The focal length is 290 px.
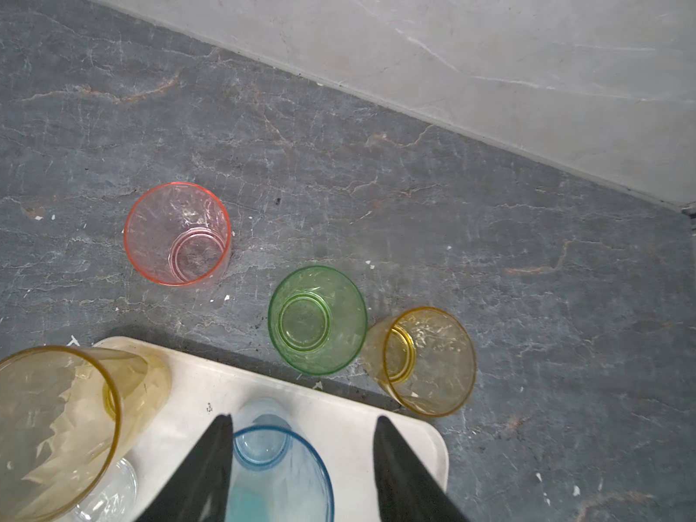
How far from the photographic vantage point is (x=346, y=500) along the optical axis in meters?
0.298

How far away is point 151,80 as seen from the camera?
328 millimetres

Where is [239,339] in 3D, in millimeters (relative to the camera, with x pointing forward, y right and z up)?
(300, -117, -79)

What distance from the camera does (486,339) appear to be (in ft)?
1.258

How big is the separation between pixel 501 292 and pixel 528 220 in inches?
4.21

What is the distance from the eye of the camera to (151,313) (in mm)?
280

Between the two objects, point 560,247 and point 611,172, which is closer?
point 560,247

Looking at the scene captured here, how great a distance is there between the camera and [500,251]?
41.5 centimetres

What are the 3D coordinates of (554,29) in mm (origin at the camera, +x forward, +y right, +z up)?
(331, 205, 218)

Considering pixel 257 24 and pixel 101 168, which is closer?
pixel 101 168

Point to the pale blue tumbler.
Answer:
(281, 470)

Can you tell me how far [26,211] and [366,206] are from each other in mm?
378

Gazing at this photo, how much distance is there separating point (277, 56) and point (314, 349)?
1.186 feet

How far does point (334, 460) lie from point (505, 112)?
0.454 m

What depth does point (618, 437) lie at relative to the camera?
0.404m

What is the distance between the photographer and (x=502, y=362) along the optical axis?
15.06 inches

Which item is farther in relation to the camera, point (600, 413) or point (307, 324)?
point (600, 413)

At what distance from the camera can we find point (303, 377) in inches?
12.28
